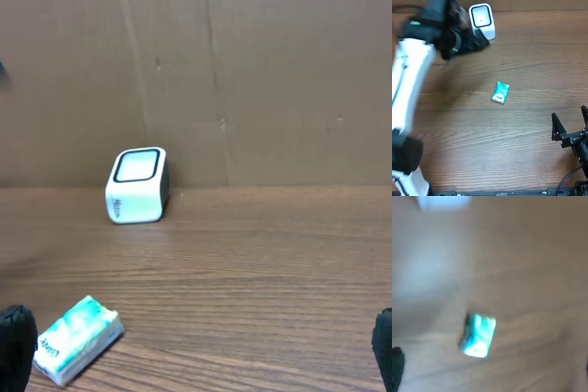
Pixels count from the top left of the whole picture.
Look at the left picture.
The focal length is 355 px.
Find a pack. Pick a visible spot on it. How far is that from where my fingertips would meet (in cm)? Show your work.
Where the fingertips would meet: pixel (206, 324), depth ≈ 9.5 cm
Pack: pixel (77, 338), depth ≈ 31.7 cm
Ahead = object depth - fingertip depth = 31.7 - 9.5 = 22.2 cm
Right of the fingertips ≈ -11.6 cm
Down from the fingertips ≈ 9.4 cm
Total distance = √(ahead² + right² + down²) = √(22.2² + (-11.6)² + 9.4²) = 26.8 cm
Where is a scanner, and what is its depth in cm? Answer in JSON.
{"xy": [137, 186], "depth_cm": 55.3}
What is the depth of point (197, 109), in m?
0.621
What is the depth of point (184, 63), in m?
0.592
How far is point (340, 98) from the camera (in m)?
0.548
